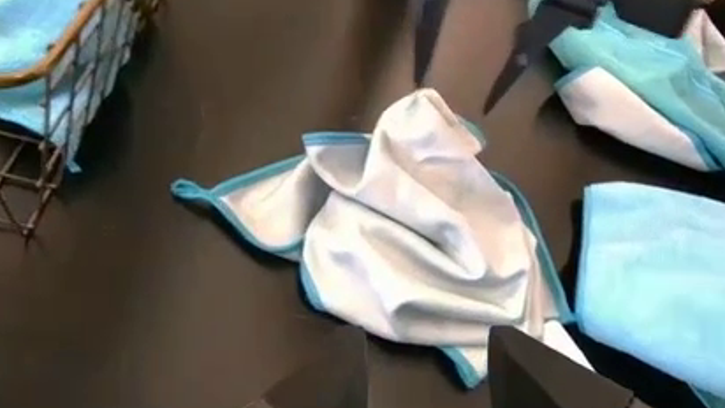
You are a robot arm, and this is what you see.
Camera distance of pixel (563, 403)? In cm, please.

Looking through the camera, pixel (563, 403) is about 7.0 cm away.

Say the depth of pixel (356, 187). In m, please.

In camera coordinates, pixel (356, 187) has a depth of 0.314 m.

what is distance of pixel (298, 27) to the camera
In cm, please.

Looking through the camera, pixel (298, 27) is about 46.3 cm away.

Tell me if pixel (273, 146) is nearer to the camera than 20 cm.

No

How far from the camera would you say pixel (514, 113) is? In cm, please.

The z-distance from the camera to pixel (514, 113) is 47.0 cm.

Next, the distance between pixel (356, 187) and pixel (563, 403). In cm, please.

Straight-line distance, pixel (356, 187) to pixel (563, 403): 24.7 cm.

